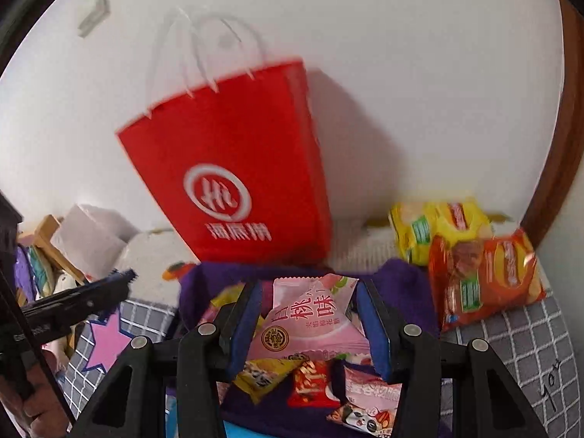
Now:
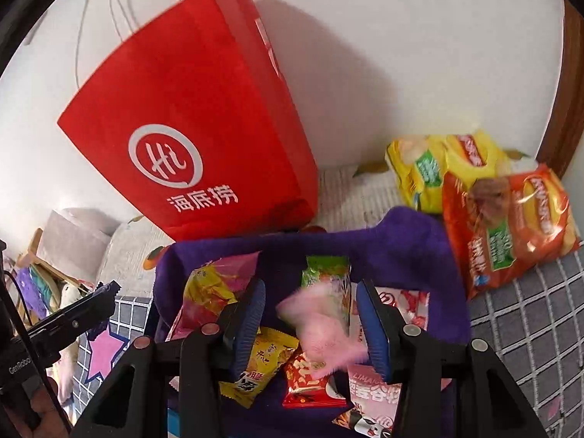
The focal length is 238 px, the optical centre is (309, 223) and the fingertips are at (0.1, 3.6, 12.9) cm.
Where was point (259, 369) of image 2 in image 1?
[275, 370]
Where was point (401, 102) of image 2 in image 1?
[407, 172]
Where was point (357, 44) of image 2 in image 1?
[379, 119]
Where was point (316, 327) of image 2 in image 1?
[322, 341]
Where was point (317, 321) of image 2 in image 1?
[323, 334]
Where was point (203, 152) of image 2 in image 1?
[253, 197]
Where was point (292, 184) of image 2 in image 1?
[315, 232]
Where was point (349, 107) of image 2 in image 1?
[365, 171]
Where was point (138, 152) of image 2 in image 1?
[194, 183]
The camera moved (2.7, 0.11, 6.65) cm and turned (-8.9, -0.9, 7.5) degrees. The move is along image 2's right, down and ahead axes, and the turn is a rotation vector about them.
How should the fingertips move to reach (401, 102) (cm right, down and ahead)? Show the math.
Same point in image 1: (407, 172)
Lens distortion: too large to triangulate
Depth: about 26.3 cm
Right of the camera: about 11.9 cm
Down from the camera: about -15.7 cm
Offset = (right, down, depth) - fingertips = (11.9, -15.7, 26.3) - (0.1, 3.6, 12.9) = (11.8, -19.3, 13.4) cm
Between the fingers? no
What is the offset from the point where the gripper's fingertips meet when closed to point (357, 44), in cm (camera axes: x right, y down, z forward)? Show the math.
Same point in image 1: (379, 119)
Lens distortion: too large to triangulate
Depth: about 20.4 cm
Right of the camera: about 5.3 cm
Down from the camera: about -19.9 cm
Offset = (right, down, depth) - fingertips = (5.3, -19.9, 20.4) - (0.1, 3.6, 12.9) = (5.2, -23.5, 7.5) cm
Between the fingers? no
